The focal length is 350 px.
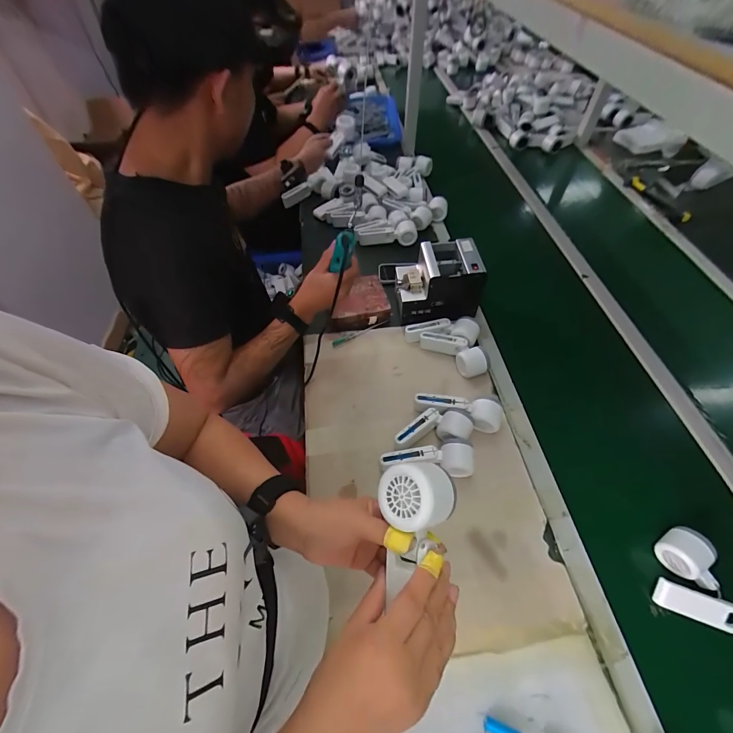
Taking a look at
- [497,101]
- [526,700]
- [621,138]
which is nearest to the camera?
[526,700]

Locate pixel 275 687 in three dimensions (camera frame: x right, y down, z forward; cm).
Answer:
(-9.0, 31.8, 34.9)

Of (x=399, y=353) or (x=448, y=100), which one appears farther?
(x=448, y=100)

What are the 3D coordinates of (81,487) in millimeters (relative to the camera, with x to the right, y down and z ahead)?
(-163, 69, 202)

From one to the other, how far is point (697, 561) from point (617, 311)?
57.4 cm

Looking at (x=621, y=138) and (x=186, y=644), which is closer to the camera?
(x=186, y=644)

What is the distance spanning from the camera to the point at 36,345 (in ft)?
0.684

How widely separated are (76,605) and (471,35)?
2131 millimetres

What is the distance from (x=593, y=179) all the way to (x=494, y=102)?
20.48 inches

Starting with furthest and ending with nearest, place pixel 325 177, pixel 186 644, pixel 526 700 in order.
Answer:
pixel 325 177 > pixel 526 700 > pixel 186 644

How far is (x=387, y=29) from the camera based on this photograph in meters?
1.448

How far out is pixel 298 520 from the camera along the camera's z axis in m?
0.338

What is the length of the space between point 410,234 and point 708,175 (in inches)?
36.16

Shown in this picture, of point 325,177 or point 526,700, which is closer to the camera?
point 526,700

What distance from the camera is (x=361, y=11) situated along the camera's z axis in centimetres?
137.4

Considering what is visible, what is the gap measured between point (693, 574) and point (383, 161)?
122.5 cm

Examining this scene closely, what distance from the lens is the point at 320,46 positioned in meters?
1.500

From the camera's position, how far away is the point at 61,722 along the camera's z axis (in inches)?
6.29

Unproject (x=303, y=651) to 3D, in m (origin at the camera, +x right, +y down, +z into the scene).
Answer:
(-0.069, 0.312, 0.387)

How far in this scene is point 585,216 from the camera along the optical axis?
1.629 m

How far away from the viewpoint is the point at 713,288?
951mm

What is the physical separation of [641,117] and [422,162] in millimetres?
864

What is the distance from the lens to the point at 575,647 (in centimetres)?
49.4
